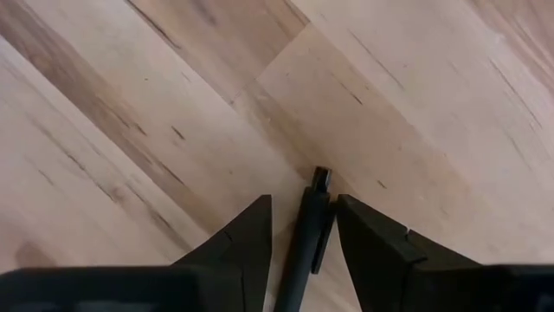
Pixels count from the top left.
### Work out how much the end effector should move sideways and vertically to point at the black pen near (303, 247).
0.3 centimeters to the left and 1.5 centimeters down

